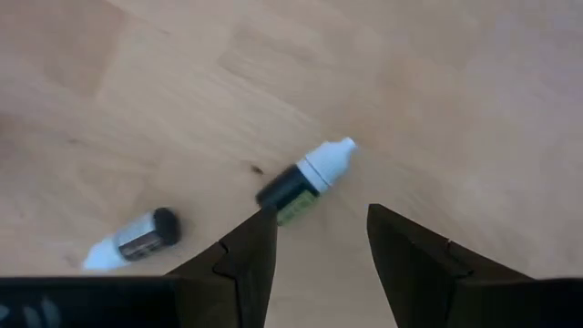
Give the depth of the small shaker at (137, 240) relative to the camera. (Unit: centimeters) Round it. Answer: 14 centimeters
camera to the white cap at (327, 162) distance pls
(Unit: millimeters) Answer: 128 millimeters
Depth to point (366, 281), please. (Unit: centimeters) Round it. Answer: 14 centimeters
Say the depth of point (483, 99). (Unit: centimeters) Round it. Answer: 13 centimeters
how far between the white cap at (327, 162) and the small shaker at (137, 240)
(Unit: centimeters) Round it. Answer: 9 centimeters
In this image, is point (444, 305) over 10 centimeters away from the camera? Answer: Nope
